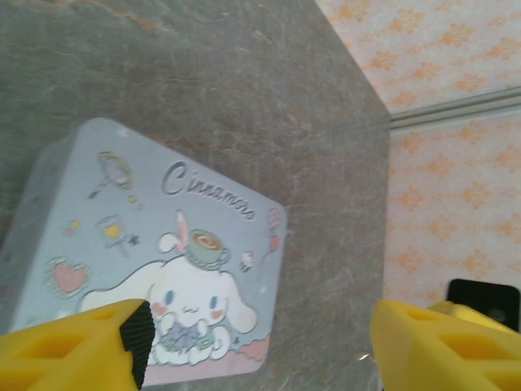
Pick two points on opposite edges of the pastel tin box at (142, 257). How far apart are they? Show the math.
Physical size ~ 18.4 cm
Edge pixels: (16, 212), (275, 305)
Apparent size = sqrt((275 - 16)**2 + (305 - 212)**2) = 275 px
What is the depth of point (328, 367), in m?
0.46
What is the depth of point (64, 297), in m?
0.14
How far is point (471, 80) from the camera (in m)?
0.65
